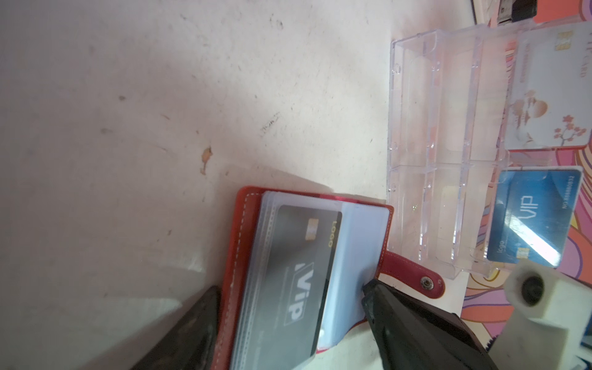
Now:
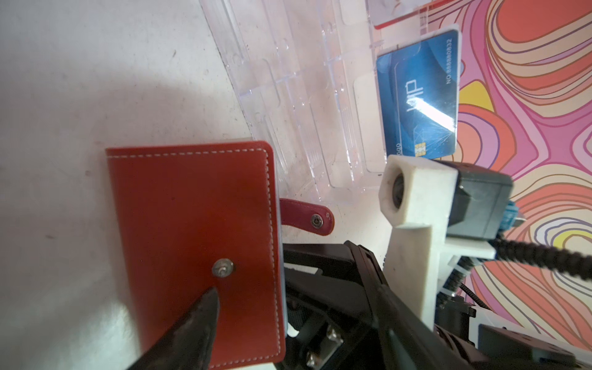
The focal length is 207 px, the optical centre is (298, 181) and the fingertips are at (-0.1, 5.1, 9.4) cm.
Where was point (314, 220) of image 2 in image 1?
[425, 282]
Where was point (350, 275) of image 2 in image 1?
[467, 342]
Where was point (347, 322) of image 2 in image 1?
out of view
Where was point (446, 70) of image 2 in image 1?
[564, 197]
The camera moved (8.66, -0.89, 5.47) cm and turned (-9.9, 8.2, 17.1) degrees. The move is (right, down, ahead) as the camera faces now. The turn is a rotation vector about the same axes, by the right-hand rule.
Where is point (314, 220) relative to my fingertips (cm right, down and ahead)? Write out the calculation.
In image 1: (425, 282)
Lens distortion: small
With the camera's turn undone = (425, 282) rotated by (9.9, -8.2, -17.1) degrees = (398, 204)
Shift in x = 398 - 314 = 84 px
Pixels from centre = 398 - 298 = 100 px
Depth = (focal length * move right - pixels from centre * move ahead) / shift = (207 * 8.66 - 100 * 5.47) / 84 = (1792.62 - 547) / 84 = 1245.62 / 84 = 14.8 cm
Right of the camera ≈ 1.2 cm
Down from the camera ≈ 2.6 cm
From the fingertips = (right, down, depth) - fingertips = (1.2, 2.6, 14.8) - (-0.1, 5.1, 9.4) = (1.3, -2.5, 5.4) cm
Would the fingertips close on that exact spot? no
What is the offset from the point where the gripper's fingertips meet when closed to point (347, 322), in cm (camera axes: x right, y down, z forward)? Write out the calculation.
In image 1: out of view, so can't triangulate
Depth ≈ 10.2 cm
Right of the camera ≈ 2.4 cm
Down from the camera ≈ 6.5 cm
From the fingertips = (right, down, depth) - fingertips = (2.4, 6.5, 10.2) - (-0.1, 5.1, 9.4) = (2.5, 1.4, 0.8) cm
Would the fingertips close on that exact spot? maybe
